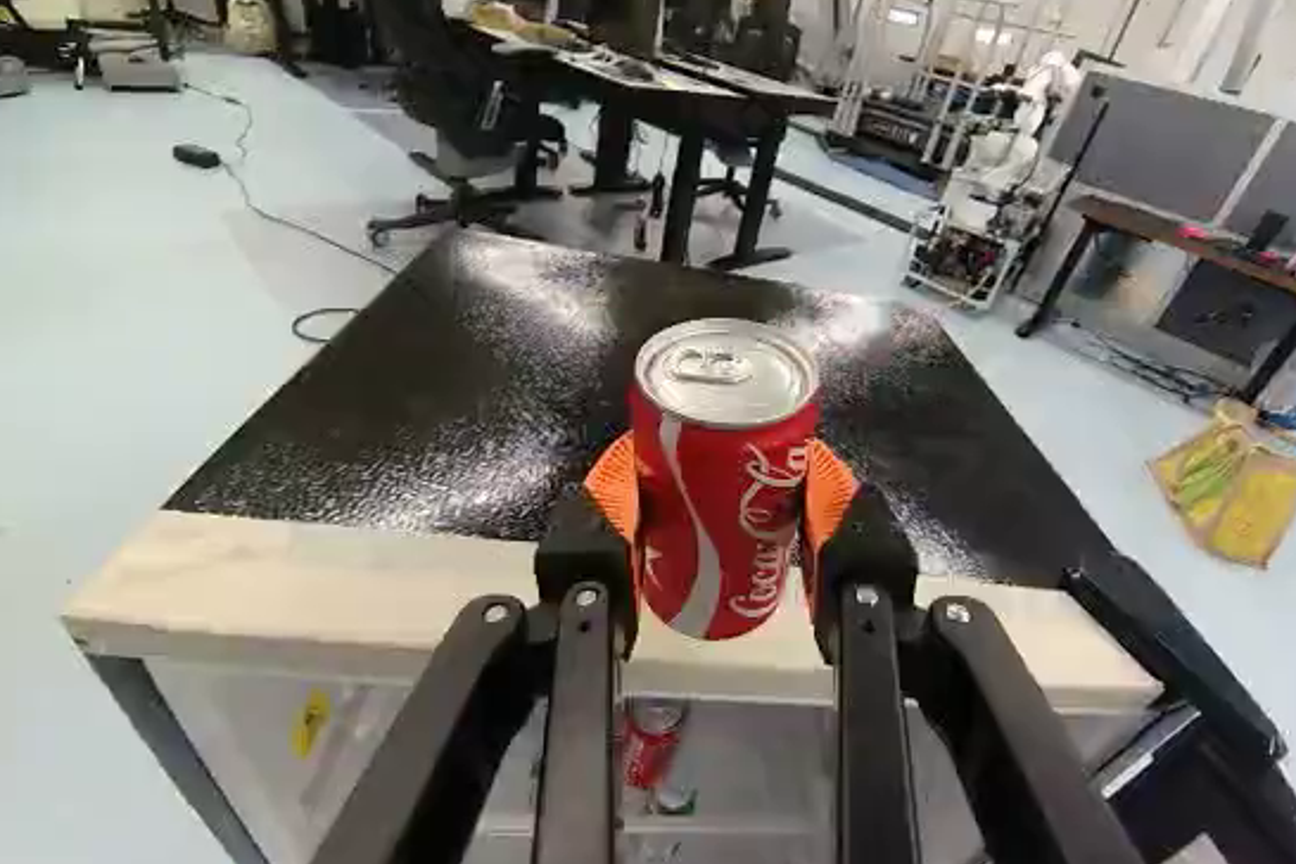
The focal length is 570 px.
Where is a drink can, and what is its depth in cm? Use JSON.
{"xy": [649, 739], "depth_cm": 48.3}
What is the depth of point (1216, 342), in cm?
269.6
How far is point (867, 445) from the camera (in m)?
0.37
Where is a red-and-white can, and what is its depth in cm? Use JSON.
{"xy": [725, 392], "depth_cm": 17.4}
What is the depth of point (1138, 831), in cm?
25.7
